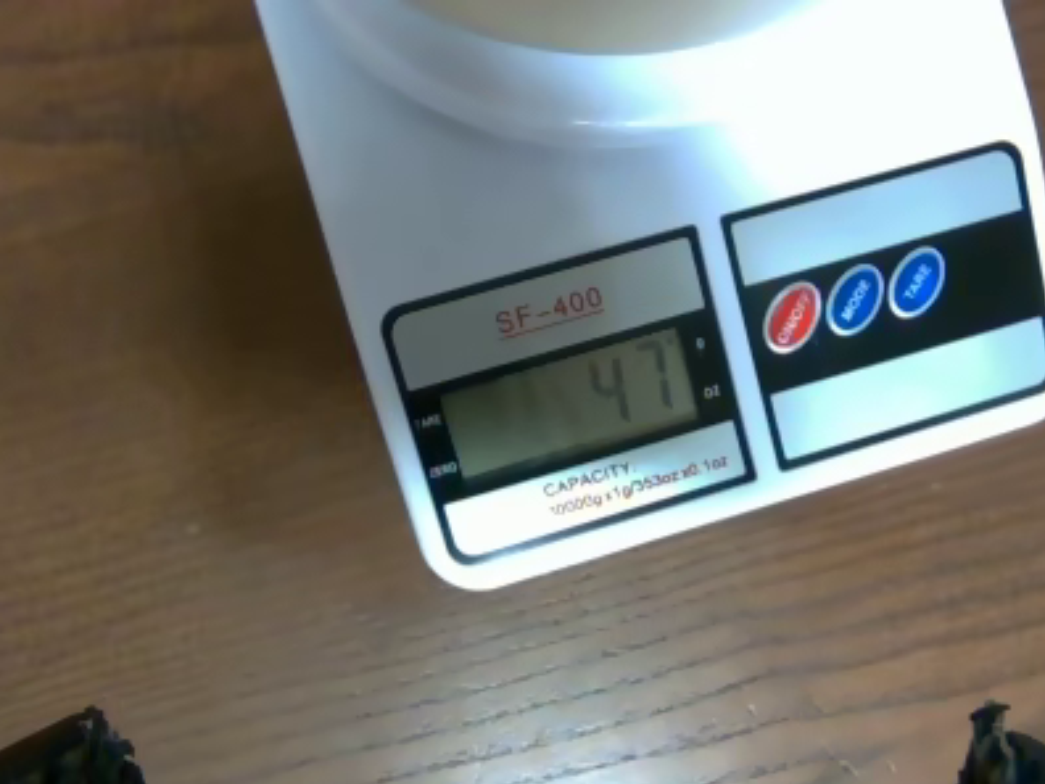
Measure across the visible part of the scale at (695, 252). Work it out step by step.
Real size: about 14.8 cm
Edge pixels: (346, 302), (1030, 112)
Size in pixels = sqrt((1030 - 346)^2 + (302 - 112)^2) = 710 px
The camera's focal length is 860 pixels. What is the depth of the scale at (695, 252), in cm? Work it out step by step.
Distance = focal length * real size / size in pixels = 860 * 14.8 / 710 = 17.9 cm
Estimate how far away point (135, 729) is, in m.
0.187
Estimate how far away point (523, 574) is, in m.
0.180
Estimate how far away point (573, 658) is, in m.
0.196
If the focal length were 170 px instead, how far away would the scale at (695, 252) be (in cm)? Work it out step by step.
Distance = focal length * real size / size in pixels = 170 * 14.8 / 710 = 3.5 cm
